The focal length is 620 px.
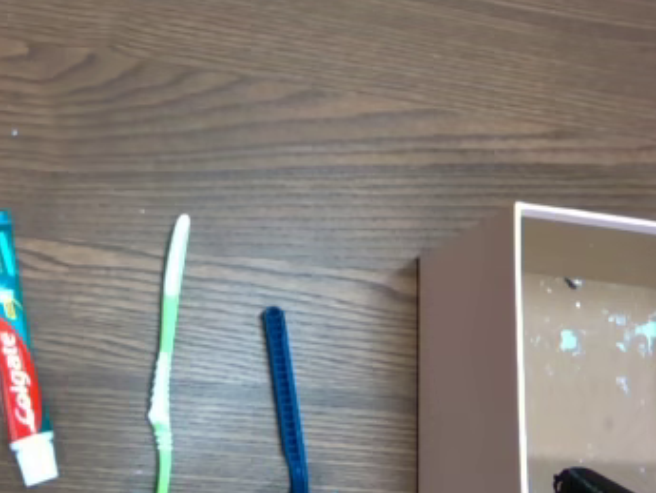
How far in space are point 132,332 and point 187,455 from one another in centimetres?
7.3

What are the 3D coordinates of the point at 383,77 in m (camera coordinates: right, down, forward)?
(0.035, -0.112, 0.423)

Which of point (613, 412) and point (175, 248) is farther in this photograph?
point (613, 412)

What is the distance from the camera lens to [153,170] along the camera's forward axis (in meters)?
0.356

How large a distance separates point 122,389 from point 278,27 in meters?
0.250

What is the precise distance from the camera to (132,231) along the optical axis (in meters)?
0.342

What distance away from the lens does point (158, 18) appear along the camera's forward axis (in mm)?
385

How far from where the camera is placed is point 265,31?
0.405 metres

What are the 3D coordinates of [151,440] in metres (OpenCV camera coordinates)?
(-0.094, 0.103, 0.315)

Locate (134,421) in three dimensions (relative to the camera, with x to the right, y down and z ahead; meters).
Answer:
(-0.103, 0.093, 0.315)

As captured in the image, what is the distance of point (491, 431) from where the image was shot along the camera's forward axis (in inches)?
11.43

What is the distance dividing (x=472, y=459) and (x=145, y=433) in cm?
16.6

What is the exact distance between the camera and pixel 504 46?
1.513 feet

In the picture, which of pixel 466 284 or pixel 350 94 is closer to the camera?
pixel 466 284

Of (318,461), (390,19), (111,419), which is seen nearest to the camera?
(111,419)

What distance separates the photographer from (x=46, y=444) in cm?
28.3

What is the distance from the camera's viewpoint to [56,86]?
1.154ft

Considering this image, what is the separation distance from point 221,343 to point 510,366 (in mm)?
151

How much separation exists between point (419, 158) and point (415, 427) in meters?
0.170

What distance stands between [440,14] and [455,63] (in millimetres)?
39

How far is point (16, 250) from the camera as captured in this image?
0.320 meters

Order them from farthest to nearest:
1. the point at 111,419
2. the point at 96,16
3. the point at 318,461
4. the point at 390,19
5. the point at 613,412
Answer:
the point at 390,19
the point at 613,412
the point at 96,16
the point at 318,461
the point at 111,419
